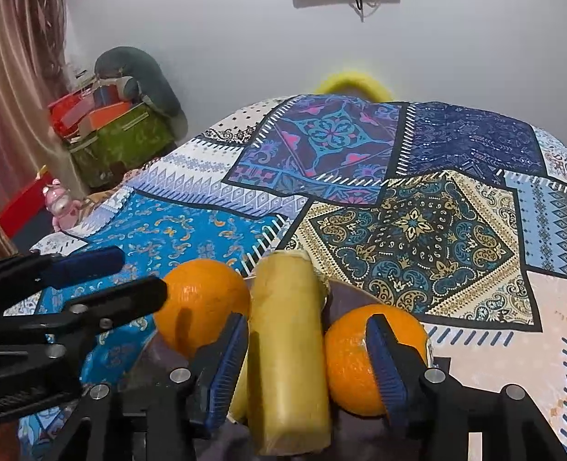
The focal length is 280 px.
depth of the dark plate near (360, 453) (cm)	11.2
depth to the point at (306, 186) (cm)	33.6
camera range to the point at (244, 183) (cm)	35.2
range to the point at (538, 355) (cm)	12.0
